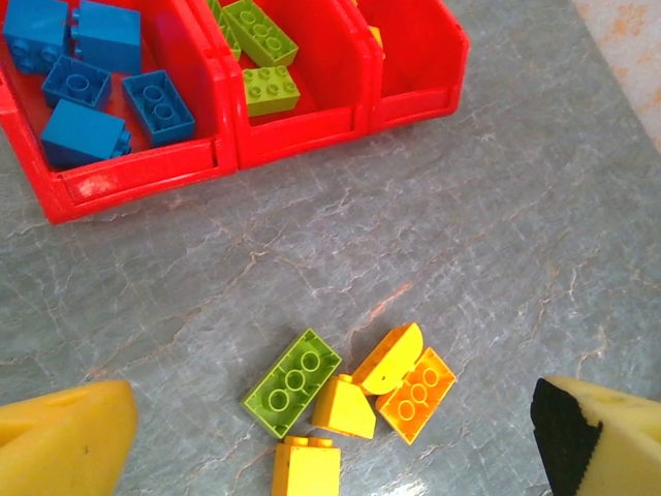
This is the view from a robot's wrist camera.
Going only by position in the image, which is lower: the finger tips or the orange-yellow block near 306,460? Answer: the orange-yellow block near 306,460
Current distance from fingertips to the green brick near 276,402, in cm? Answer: ~17.7cm
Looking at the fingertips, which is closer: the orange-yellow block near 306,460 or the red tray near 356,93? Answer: the orange-yellow block
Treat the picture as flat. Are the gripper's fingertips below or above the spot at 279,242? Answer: below
